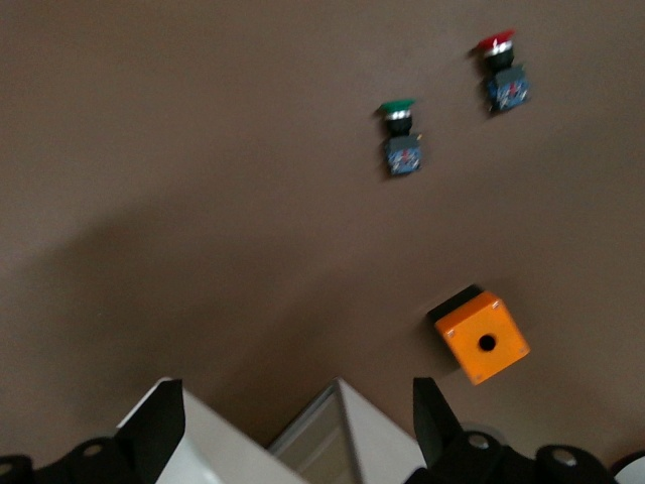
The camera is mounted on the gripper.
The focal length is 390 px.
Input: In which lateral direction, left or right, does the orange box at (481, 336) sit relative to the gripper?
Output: Right
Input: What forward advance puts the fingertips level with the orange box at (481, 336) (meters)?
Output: About 0.266 m
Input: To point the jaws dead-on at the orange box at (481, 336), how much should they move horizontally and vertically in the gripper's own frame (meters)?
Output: Right by 0.190 m, down by 0.076 m
